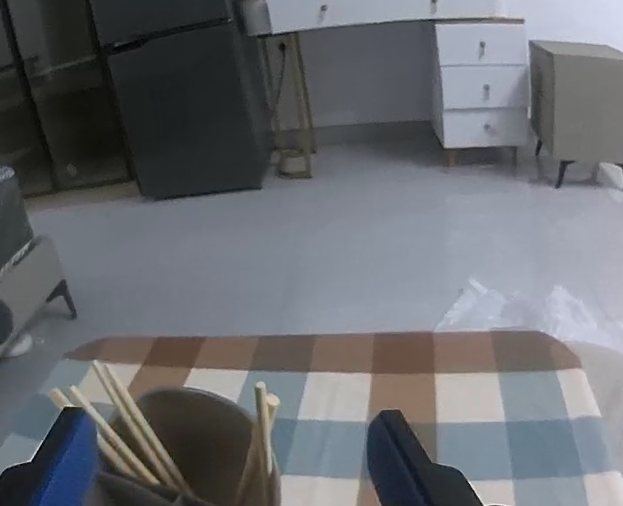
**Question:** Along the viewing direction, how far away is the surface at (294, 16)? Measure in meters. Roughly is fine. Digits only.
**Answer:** 1.6

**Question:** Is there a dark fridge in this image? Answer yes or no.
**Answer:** Yes.

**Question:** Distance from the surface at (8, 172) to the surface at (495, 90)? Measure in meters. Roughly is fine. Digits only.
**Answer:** 1.6

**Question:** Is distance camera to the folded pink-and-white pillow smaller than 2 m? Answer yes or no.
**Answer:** Not in view.

